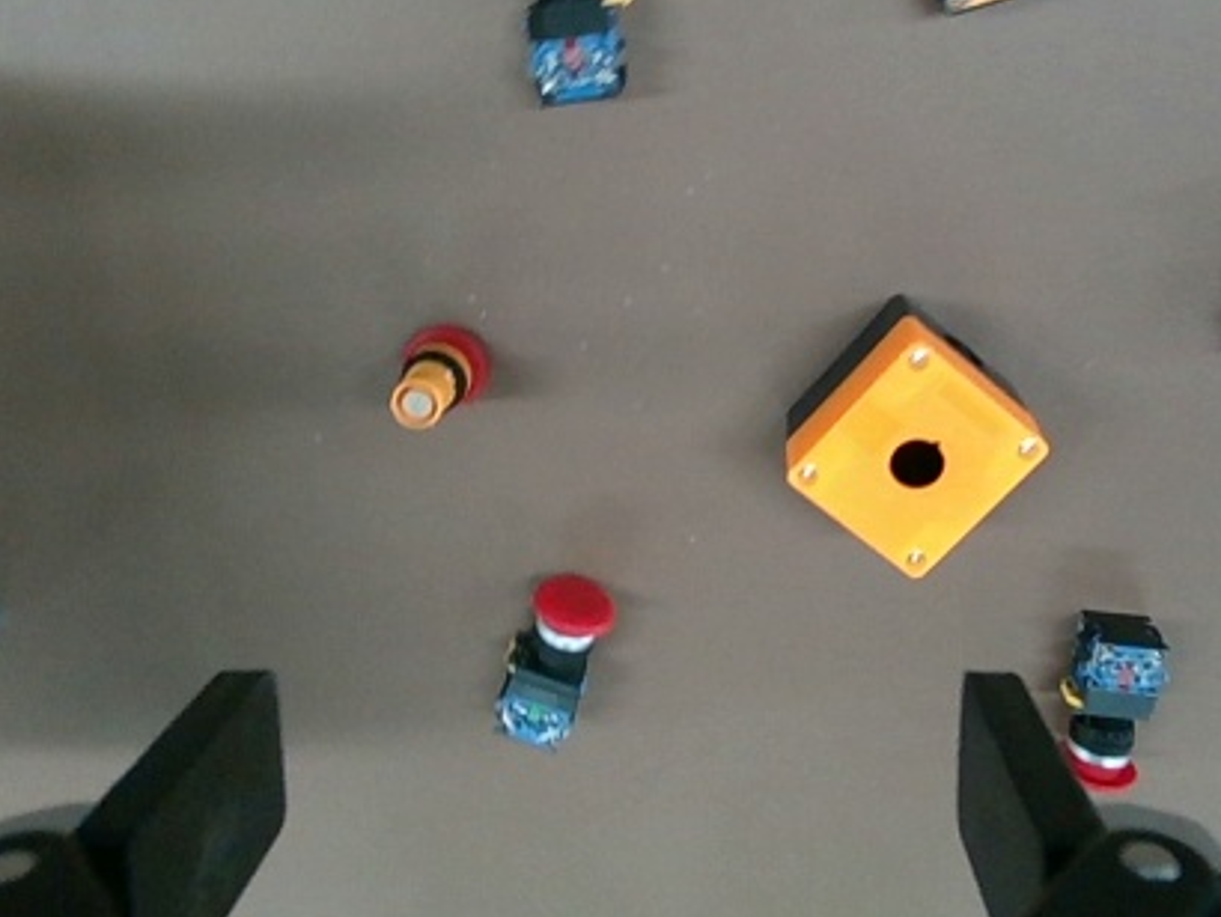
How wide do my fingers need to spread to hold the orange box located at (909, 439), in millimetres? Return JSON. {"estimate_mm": 86}
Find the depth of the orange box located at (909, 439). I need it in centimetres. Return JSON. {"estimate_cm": 45.2}
